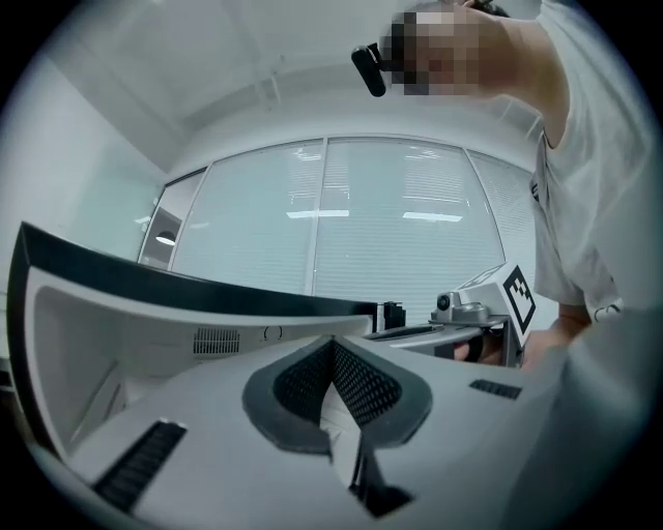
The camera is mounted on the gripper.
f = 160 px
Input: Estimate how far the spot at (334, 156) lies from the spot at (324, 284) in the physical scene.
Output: Roughly 836 millimetres in a straight line.
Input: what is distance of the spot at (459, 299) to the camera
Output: Depth: 152 millimetres.
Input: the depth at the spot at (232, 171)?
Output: 1009 millimetres.
